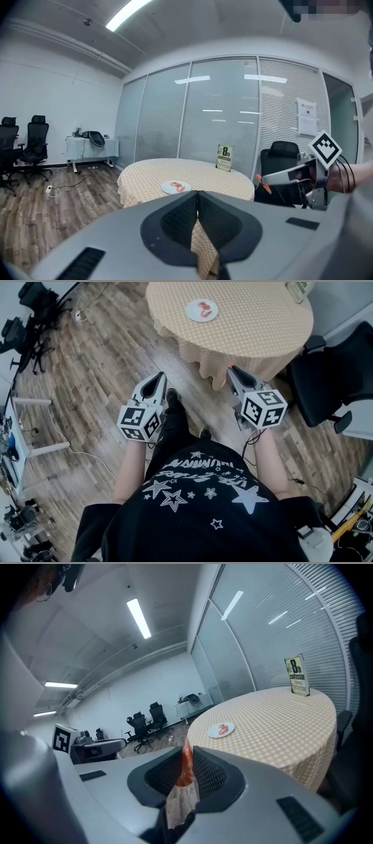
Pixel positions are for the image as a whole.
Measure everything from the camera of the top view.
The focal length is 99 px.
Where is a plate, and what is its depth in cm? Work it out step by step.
Pixel: (176, 187)
Opposite edges: (161, 187), (191, 187)
Span in the image = 191 - 161 = 30 px
True span: about 15.1 cm
Distance = focal length * true span / span in the image = 99 * 15.1 / 30 = 49.8 cm
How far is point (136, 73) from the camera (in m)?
2.120
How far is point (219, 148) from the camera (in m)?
1.011
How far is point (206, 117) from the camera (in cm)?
138.9
